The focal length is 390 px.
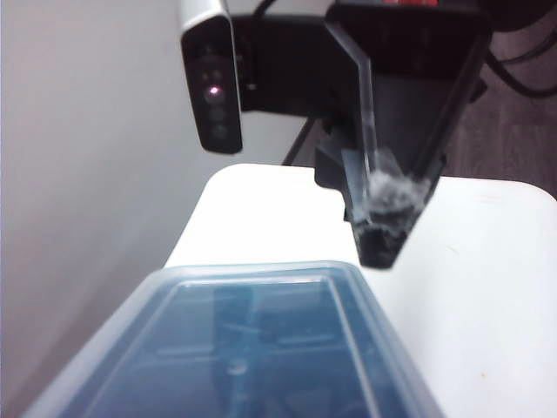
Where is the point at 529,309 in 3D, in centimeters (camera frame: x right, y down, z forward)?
(24.1, 9.9, 39.3)

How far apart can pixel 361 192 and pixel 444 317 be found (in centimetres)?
30.7

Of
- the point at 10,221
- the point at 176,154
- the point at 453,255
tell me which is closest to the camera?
the point at 453,255

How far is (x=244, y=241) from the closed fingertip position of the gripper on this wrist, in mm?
423

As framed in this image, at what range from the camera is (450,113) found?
14.8cm

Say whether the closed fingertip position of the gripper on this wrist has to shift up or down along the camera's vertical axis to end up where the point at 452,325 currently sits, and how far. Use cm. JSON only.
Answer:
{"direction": "down", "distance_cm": 7.5}

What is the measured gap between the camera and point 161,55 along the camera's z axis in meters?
0.89

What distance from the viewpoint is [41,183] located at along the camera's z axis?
2.149 ft

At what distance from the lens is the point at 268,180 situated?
1.982 ft

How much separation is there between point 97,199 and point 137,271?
0.719ft

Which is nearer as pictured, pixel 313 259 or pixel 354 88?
pixel 354 88

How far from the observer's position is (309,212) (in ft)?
1.77

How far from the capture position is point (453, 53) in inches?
6.11

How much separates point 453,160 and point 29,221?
5.810ft

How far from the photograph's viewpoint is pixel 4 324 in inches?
24.50

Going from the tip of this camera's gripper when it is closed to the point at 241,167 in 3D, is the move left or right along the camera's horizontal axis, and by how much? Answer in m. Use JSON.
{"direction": "left", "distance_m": 0.063}

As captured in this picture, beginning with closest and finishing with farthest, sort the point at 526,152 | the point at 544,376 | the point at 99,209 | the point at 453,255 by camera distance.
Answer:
the point at 544,376
the point at 453,255
the point at 99,209
the point at 526,152

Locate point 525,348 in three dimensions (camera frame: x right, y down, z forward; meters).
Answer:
(0.221, 0.128, 0.366)

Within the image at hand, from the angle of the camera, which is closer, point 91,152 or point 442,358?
point 442,358

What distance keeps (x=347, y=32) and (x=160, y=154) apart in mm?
833

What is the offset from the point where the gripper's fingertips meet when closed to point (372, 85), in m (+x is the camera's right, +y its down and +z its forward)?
(0.043, -0.087, 0.062)

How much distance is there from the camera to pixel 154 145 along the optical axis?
2.972 feet

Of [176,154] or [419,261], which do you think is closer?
[419,261]

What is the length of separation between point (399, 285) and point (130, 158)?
0.64m

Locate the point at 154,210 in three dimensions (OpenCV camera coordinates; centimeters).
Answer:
(-31.2, 0.1, 94.0)

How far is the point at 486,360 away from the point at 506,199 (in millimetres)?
229

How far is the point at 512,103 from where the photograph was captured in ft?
7.15
